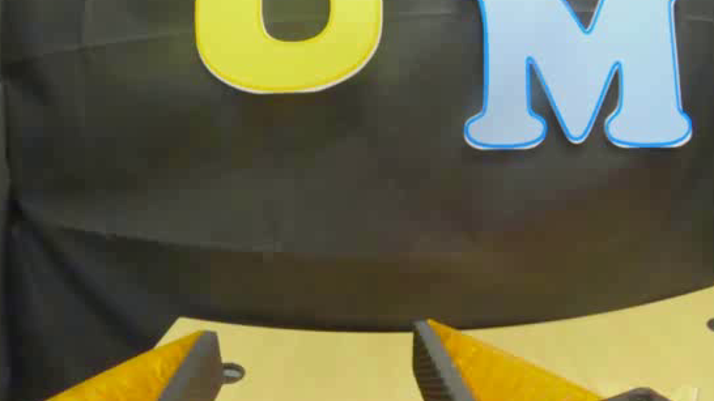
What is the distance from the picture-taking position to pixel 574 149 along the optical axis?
0.640 m

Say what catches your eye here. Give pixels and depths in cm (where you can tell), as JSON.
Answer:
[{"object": "wooden table", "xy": [657, 353]}, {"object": "black booth wall", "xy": [328, 227], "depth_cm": 69.7}]

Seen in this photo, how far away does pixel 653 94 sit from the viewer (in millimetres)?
588

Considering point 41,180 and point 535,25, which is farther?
point 41,180

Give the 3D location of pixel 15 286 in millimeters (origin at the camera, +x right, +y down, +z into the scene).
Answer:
(-788, 271, 725)

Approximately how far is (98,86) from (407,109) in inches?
23.46

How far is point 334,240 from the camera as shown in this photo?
701 mm

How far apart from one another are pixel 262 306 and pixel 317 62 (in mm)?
508

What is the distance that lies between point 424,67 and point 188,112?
0.421 meters

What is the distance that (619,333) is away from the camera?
0.649 metres

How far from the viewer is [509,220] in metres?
0.679

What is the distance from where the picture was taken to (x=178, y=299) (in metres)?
0.756

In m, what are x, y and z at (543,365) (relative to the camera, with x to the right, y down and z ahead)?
(0.317, 0.325, 0.609)

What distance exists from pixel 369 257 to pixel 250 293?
234mm

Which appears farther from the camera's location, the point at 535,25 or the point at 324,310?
the point at 324,310

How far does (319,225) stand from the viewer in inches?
27.45

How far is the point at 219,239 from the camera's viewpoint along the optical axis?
0.715 meters
